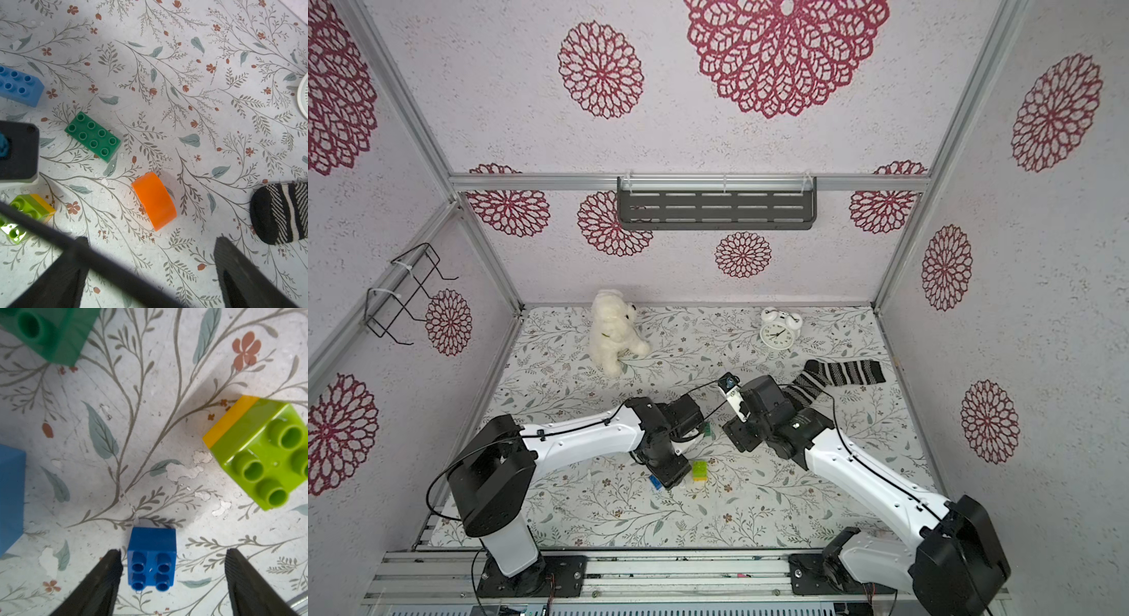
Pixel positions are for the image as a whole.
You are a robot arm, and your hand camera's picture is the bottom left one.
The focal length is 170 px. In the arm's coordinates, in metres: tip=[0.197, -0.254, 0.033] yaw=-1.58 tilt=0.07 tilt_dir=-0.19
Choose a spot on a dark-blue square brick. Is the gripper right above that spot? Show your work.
Dark-blue square brick: at (152, 559)
Going straight down, the gripper lands at: (177, 525)
Error right in the picture: about -0.016 m
Error up in the picture: about -0.011 m
Picture right, in the arm's axes = (cos(yaw), sin(yaw)) = (cos(-1.58), sin(-1.58)) = (-0.009, -1.000)
Picture up, in the arm's axes = (-sin(yaw), cos(yaw)) = (1.000, -0.009)
Move = error right * picture right + error up * picture up = -0.016 * (-0.009, -1.000) + (-0.011) * (1.000, -0.009) = (-0.011, 0.016) m
Goal = tip + move = (0.197, -0.254) + (-0.011, 0.016) = (0.186, -0.238) m
Distance to move = sqrt((-0.011)^2 + 0.016^2) = 0.019 m
Lined up (within 0.02 m)? 0.019 < 0.02, so yes
